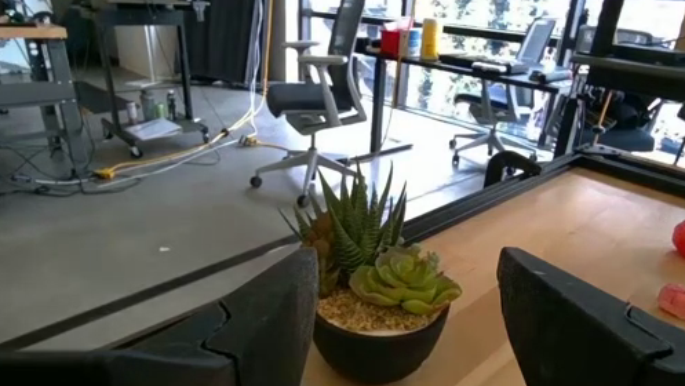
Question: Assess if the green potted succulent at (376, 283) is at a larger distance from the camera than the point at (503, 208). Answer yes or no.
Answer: no

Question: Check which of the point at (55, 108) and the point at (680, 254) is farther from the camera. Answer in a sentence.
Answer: In terms of distance to the camera, between the point at (55, 108) and the point at (680, 254) the larger belongs to the point at (55, 108).

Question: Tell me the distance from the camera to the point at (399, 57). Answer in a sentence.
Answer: The distance from the camera to the point at (399, 57) is 8.2 ft.

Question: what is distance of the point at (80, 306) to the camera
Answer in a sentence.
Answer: The point at (80, 306) has a depth from the camera of 5.7 ft.

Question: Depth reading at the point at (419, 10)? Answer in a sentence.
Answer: The camera sees the point at (419, 10) at a depth of 12.6 ft.

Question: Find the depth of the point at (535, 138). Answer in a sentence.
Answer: The estimated depth of the point at (535, 138) from the camera is 10.3 ft.

